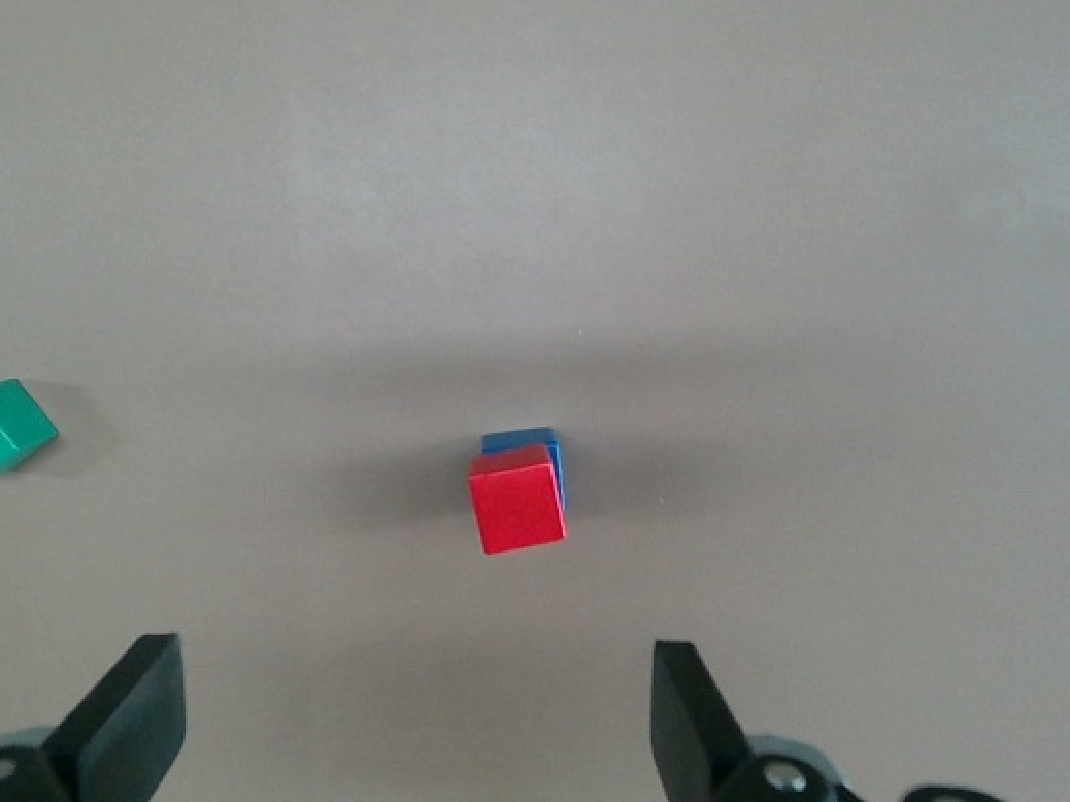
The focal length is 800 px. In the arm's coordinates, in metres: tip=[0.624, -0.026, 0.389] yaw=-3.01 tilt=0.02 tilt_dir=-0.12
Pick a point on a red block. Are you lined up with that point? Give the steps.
Red block: at (518, 504)
Where the gripper would land: (467, 389)
Offset right in the picture ≈ 0.031 m
Offset up in the picture ≈ -0.054 m
Picture right, in the arm's axes = (cos(yaw), sin(yaw)) = (cos(-3.01), sin(-3.01)) = (-0.991, -0.131)
Picture up, in the arm's axes = (-sin(yaw), cos(yaw)) = (0.131, -0.991)
Move = offset right × picture right + offset up × picture up = 0.031 × (-0.991, -0.131) + (-0.054) × (0.131, -0.991) = (-0.038, 0.049) m
Target = tip + move = (0.624, -0.026) + (-0.038, 0.049) = (0.586, 0.023) m
Length of the move = √((-0.038)² + 0.049²) = 0.062 m
Lined up (within 0.02 m)? 0.062 ≥ 0.02, so no
